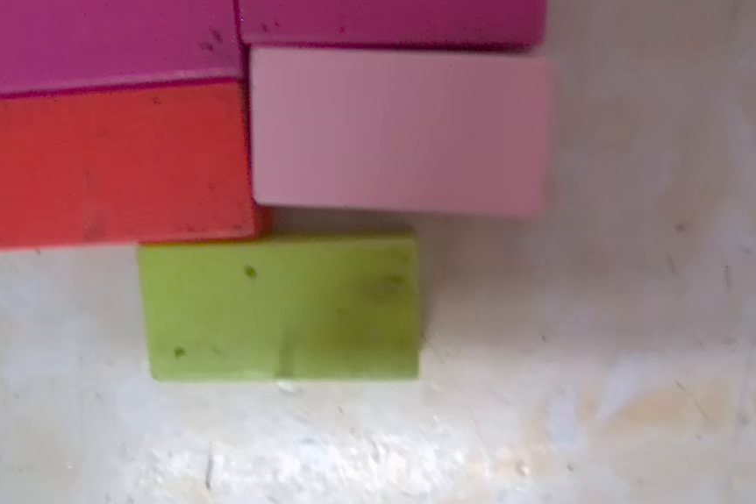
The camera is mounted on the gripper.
- length of the pink block: 62 millimeters.
- the pink block depth: 123 millimeters.
